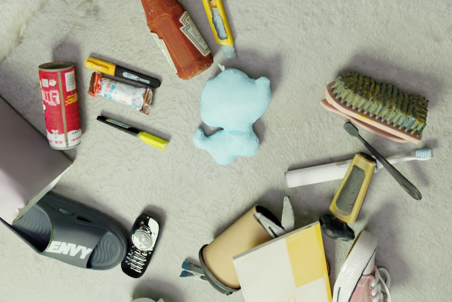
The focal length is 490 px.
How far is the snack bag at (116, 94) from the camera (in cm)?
76.3
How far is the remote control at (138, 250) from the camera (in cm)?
85.5
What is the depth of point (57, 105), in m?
0.747
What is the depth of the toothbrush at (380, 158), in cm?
70.5
